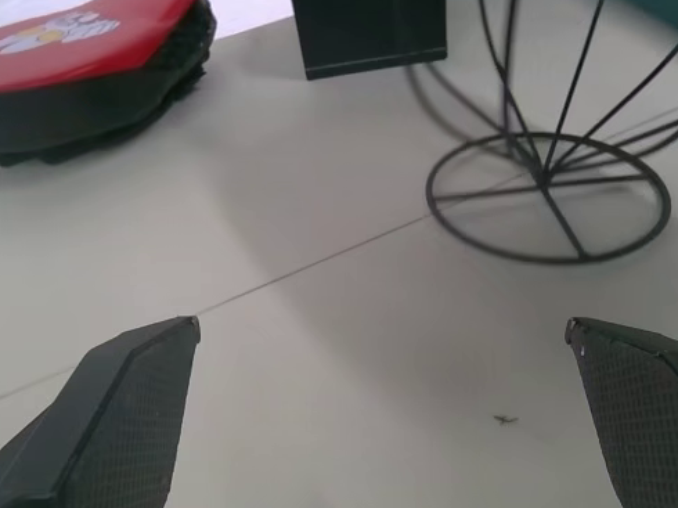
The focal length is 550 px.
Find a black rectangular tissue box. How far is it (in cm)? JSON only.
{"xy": [350, 28], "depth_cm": 43.5}
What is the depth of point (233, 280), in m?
0.287
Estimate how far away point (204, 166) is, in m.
0.383
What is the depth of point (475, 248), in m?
0.276
